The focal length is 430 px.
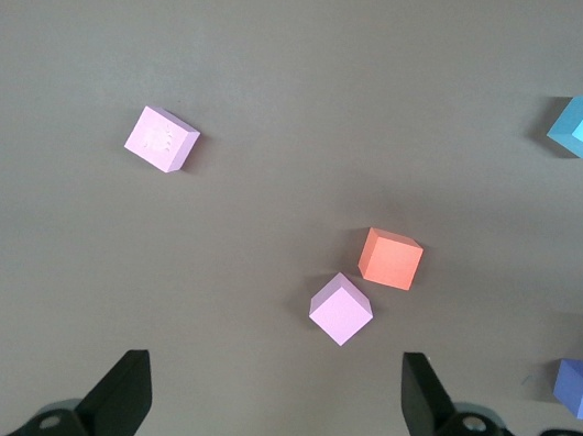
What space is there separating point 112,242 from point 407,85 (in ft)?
1.55

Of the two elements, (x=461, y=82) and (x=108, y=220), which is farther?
(x=108, y=220)

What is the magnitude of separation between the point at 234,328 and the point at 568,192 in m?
0.52

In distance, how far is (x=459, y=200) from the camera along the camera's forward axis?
0.59m

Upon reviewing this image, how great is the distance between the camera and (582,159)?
1.881ft

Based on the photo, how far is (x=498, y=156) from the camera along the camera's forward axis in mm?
578

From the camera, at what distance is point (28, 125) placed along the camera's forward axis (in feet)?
1.97

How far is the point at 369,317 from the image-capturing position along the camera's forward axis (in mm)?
561

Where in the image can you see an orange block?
[393,258]

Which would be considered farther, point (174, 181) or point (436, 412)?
point (174, 181)

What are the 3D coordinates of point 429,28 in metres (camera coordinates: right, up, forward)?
(0.181, 0.250, 0.551)

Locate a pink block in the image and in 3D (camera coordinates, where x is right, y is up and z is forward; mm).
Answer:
[342, 308], at (67, -119, 561)

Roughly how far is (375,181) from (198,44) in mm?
303

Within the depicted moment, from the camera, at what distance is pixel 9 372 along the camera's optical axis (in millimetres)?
673

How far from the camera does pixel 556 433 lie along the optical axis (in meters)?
0.10

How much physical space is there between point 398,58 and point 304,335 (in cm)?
41.5

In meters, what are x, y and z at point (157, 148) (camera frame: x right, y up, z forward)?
(-0.167, 0.087, 0.538)

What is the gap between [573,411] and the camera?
23.06 inches

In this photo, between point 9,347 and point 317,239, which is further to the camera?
point 9,347
